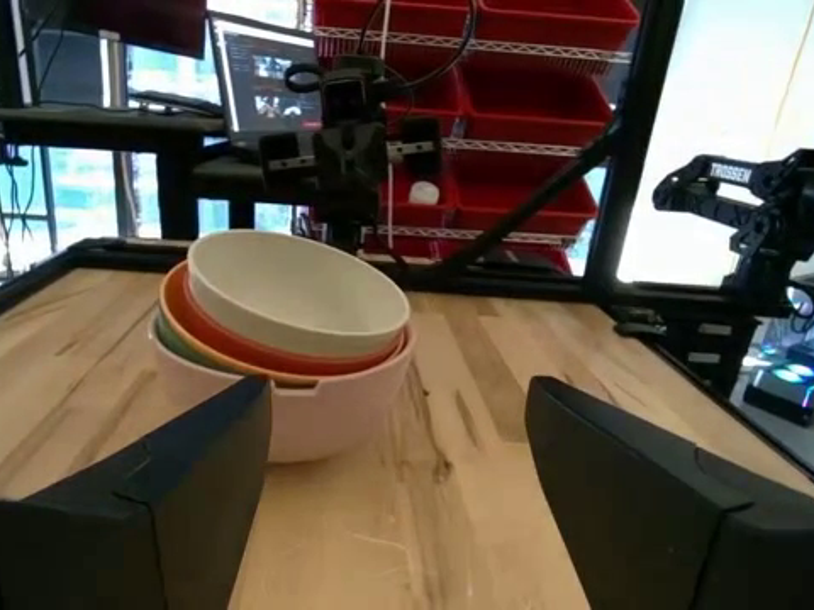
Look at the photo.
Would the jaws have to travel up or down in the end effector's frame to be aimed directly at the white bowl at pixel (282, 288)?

Down.

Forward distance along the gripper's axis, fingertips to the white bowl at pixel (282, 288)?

~297 millimetres.

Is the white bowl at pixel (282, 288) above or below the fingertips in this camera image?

Above.

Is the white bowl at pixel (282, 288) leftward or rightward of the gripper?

Left.

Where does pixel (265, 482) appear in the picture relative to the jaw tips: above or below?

Below.

